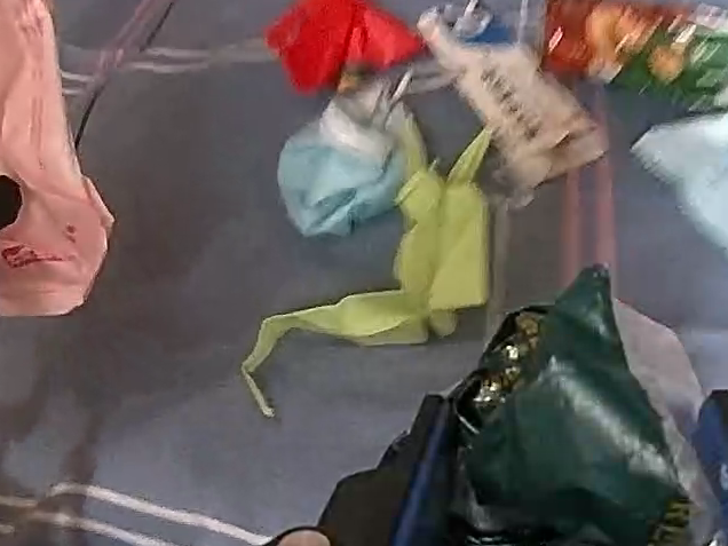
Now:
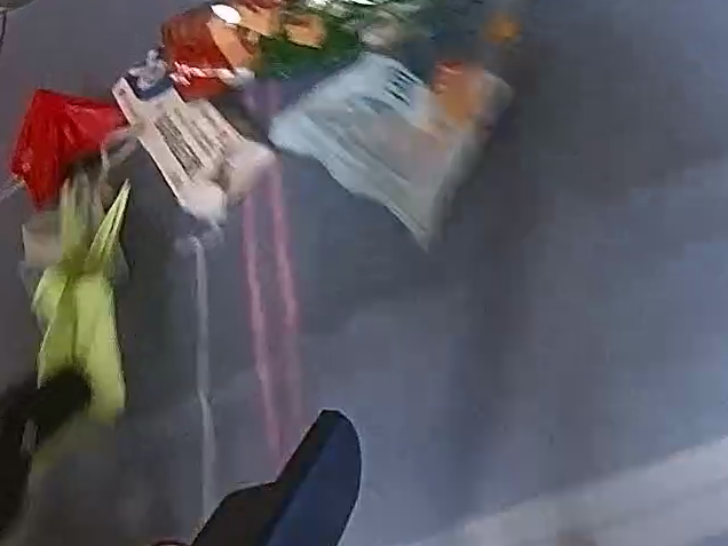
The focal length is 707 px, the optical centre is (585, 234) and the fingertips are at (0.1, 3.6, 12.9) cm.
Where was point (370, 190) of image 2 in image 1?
[723, 227]
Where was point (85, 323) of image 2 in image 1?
[449, 229]
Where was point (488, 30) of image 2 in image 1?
out of view
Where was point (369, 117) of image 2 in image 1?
out of view
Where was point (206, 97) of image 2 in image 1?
[557, 76]
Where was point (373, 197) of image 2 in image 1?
[722, 233]
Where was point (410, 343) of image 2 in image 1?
out of view
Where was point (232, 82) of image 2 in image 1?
[593, 76]
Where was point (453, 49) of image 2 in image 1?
out of view
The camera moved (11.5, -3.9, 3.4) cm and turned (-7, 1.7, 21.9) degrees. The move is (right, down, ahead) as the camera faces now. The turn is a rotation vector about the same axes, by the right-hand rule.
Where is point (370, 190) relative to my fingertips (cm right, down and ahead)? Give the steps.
Match in image 1: (723, 227)
Lens distortion: small
With the camera's turn undone = (723, 227) rotated by (7, -1.7, -21.9) degrees = (674, 95)
Shift in x = 674 - 370 = 304 px
Pixels from centre = 674 - 585 = 89 px
Depth = (focal length * move right - pixels from centre * move ahead) / shift = (707 * 11.5 - 89 * 3.4) / 304 = (8130.5 - 302.6) / 304 = 7827.9 / 304 = 25.7 cm
Right of the camera: about -8.1 cm
Down from the camera: about -1.7 cm
Offset = (right, down, depth) - fingertips = (-8.1, -1.7, 25.7) - (0.1, 3.6, 12.9) = (-8.2, -5.3, 12.8) cm
Is that point where the fingertips would close? no
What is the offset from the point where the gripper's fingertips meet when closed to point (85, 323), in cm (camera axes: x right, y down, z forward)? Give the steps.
Match in image 1: (449, 229)
Lens distortion: too large to triangulate
Estimated depth: about 20.6 cm
Right of the camera: about -18.0 cm
Down from the camera: about 3.2 cm
Offset = (right, down, depth) - fingertips = (-18.0, 3.2, 20.6) - (0.1, 3.6, 12.9) = (-18.1, -0.4, 7.7) cm
Is that point where the fingertips would close? no
